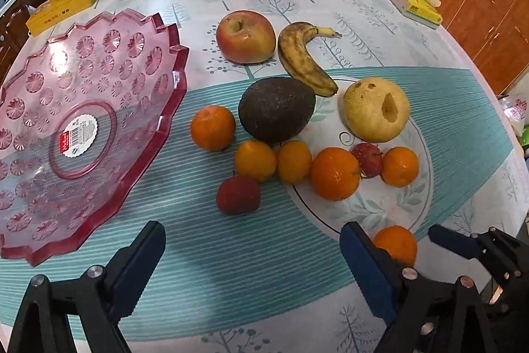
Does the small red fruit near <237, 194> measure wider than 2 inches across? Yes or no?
no

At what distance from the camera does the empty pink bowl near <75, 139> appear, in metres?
roughly 0.199 metres

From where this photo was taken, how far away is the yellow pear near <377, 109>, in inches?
roughly 7.3 inches

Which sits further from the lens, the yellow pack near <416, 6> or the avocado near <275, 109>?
the yellow pack

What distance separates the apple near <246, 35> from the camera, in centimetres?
roughly 21.4 centimetres

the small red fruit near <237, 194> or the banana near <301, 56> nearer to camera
the small red fruit

